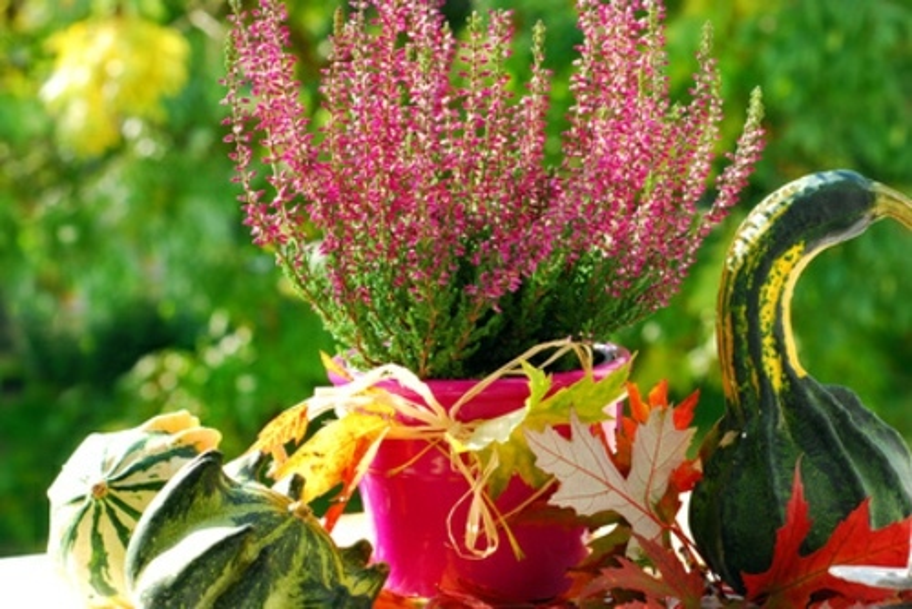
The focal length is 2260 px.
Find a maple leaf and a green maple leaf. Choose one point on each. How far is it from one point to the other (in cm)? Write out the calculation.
Maple leaf: pixel (606, 478), depth: about 94.9 cm
Green maple leaf: pixel (546, 416), depth: about 95.5 cm
Difference across the image: about 3.6 cm
Depth difference = 95.5 - 94.9 = 0.6 cm
Total distance = sqrt(difference across the image^2 + depth difference^2) = sqrt(3.6^2 + 0.6^2) = 3.6 cm
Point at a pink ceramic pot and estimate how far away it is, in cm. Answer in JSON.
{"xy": [435, 498], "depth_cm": 100.4}
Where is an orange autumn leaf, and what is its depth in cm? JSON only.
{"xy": [642, 416], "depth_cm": 102.8}
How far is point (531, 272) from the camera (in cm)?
98.0
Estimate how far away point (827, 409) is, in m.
0.959
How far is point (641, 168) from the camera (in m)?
0.996
